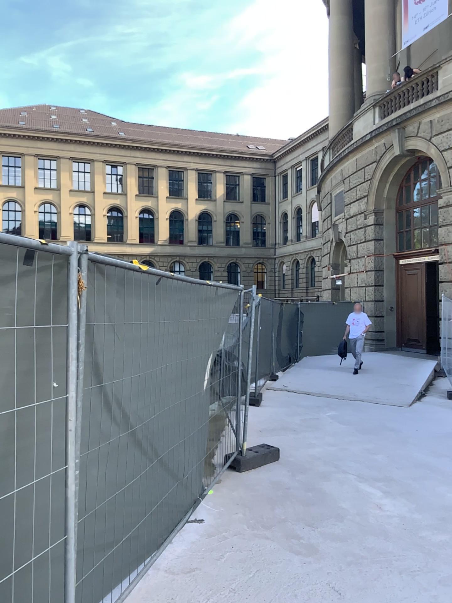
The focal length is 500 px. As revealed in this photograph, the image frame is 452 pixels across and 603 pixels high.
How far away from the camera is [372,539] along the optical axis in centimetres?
378

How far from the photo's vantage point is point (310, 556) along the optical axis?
11.5ft

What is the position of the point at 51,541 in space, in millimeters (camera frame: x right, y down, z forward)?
(-822, 1170, 2387)

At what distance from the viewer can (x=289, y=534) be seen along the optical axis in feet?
12.5

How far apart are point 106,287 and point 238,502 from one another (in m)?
2.69

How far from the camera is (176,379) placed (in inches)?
159

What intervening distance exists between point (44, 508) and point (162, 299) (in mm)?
1523

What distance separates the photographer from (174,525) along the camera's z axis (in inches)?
148

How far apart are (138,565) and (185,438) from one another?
4.01 ft

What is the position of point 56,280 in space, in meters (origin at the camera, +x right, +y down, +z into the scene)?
(-0.72, -0.06, 2.14)

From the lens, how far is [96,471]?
2842mm

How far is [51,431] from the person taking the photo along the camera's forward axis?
241 cm

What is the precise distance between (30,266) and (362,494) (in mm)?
3884

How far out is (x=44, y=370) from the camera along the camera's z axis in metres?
2.25

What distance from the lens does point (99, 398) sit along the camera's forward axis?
2627 mm

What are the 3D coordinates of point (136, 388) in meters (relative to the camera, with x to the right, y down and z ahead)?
(-0.58, 0.61, 3.29)
